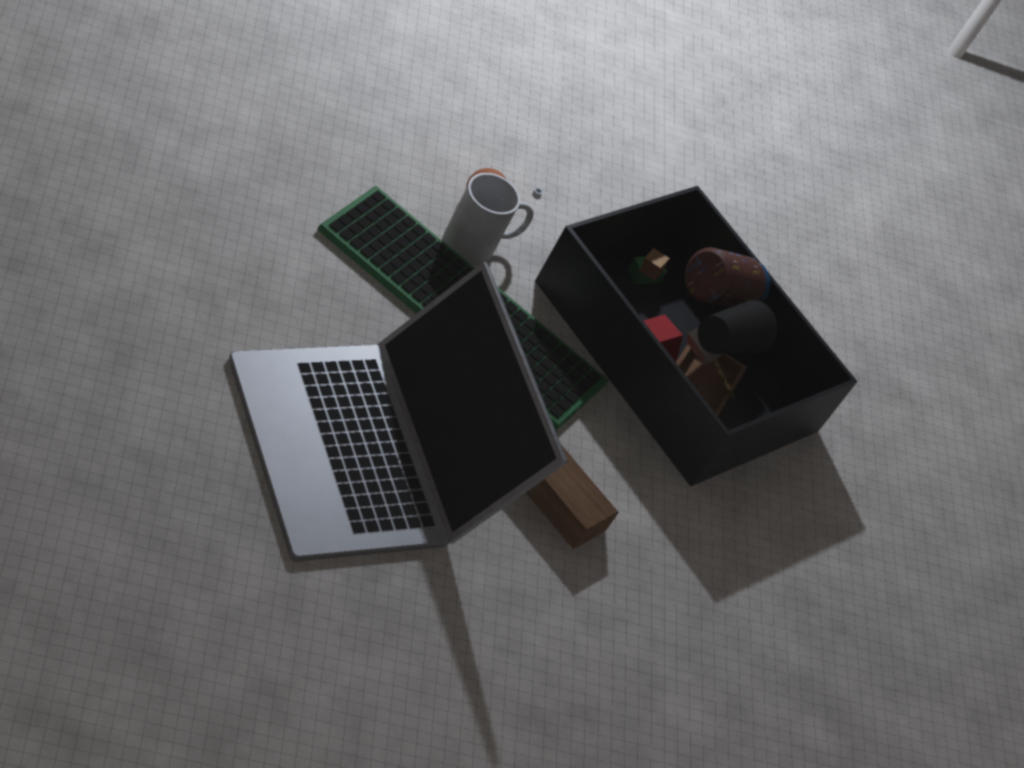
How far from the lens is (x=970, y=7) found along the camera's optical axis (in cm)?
374.5

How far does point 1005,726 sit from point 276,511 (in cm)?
101.1

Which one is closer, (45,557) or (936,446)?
(45,557)

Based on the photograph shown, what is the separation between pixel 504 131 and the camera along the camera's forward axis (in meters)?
3.07

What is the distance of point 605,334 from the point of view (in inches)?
110.68

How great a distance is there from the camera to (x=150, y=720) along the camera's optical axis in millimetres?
2258

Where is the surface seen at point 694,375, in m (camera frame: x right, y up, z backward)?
(0.259, 0.012, -2.889)

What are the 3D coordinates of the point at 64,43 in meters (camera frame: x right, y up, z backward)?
(-0.627, 0.477, -2.854)

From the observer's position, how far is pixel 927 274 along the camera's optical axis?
322.4 centimetres

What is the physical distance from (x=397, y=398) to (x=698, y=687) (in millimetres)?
537

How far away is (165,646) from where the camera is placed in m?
2.32

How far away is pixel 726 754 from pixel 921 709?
12.42 inches

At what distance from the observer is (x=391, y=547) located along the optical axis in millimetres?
2507

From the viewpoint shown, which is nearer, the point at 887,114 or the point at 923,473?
the point at 923,473

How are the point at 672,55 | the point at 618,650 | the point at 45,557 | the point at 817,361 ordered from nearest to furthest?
the point at 45,557, the point at 618,650, the point at 817,361, the point at 672,55

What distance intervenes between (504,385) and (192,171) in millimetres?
571

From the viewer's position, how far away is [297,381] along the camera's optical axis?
8.577ft
